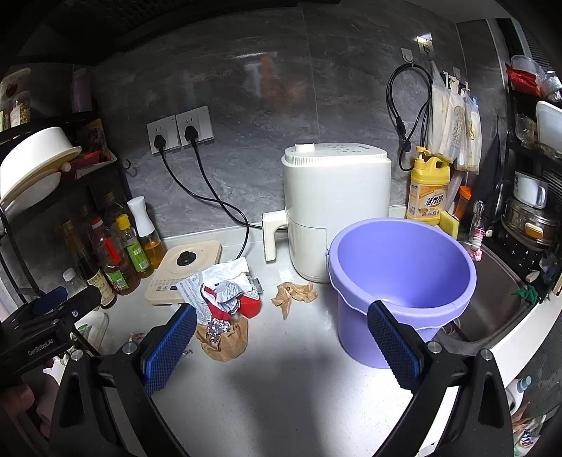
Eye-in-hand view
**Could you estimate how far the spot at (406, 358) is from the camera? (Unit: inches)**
Its depth is about 2.5in.

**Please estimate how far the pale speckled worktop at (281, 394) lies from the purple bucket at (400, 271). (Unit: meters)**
Looks like 0.272m.

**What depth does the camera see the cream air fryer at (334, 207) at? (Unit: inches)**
It's 13.5in away.

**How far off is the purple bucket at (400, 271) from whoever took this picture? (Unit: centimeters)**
Roughly 32.4cm.

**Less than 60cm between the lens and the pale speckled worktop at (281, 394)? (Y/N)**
Y

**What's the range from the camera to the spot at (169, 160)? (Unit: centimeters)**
I'd estimate 48.3cm.

